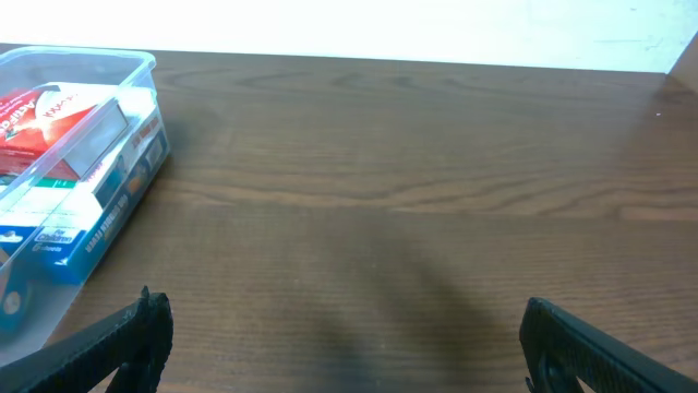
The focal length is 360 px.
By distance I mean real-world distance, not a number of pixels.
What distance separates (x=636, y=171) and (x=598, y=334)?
1.370 feet

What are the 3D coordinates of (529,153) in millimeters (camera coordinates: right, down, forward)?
(210, -47, 402)

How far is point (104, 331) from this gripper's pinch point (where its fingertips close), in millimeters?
55

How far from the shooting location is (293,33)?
55.5cm

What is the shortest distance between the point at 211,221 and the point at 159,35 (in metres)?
0.415

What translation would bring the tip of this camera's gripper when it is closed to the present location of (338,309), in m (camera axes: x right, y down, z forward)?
(-0.005, 0.047, 0.158)

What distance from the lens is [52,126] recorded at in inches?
9.70

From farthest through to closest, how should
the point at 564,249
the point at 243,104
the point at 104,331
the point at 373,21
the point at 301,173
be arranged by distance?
the point at 373,21 → the point at 243,104 → the point at 301,173 → the point at 564,249 → the point at 104,331

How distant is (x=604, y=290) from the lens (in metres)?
0.272

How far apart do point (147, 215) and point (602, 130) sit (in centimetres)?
53.0

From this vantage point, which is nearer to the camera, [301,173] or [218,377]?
[218,377]

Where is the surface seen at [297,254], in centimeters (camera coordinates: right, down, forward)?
(-3.9, 4.8, 28.6)

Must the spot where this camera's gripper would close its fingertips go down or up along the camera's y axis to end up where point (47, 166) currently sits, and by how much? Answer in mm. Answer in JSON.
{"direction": "up", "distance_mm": 53}

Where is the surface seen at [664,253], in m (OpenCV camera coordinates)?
(0.275, 0.051, 0.302)

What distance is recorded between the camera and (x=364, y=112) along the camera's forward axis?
0.452 metres

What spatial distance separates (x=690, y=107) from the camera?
503 millimetres

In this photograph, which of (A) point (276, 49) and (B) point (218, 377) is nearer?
(B) point (218, 377)

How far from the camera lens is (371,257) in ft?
0.946

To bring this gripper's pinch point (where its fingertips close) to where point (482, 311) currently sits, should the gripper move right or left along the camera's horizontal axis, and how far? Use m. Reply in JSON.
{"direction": "right", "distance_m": 0.100}

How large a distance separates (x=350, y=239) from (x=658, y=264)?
0.848ft

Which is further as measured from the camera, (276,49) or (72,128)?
(276,49)

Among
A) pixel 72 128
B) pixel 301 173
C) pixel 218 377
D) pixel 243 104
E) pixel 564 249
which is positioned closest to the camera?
pixel 218 377

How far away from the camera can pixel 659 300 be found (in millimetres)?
268

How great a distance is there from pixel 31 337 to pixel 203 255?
11.4 cm

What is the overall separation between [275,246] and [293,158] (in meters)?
0.118

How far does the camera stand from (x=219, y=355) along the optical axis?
0.742 feet

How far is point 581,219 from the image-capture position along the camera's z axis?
0.328 m
